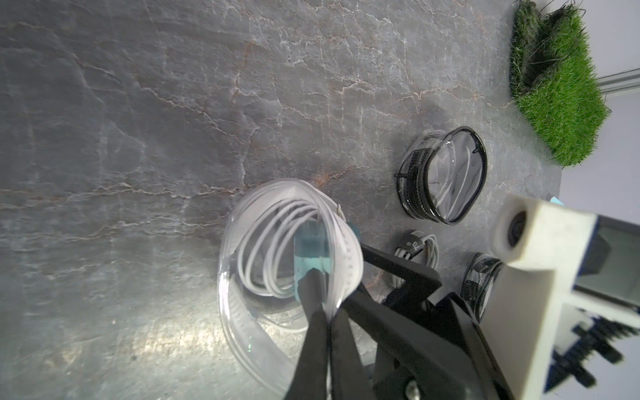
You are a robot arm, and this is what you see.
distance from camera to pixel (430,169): 20.3 centimeters.
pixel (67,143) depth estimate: 10.8 centimeters.
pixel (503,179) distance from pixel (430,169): 26.3 centimeters.
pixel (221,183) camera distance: 14.6 centimeters.
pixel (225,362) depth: 15.4 centimeters.
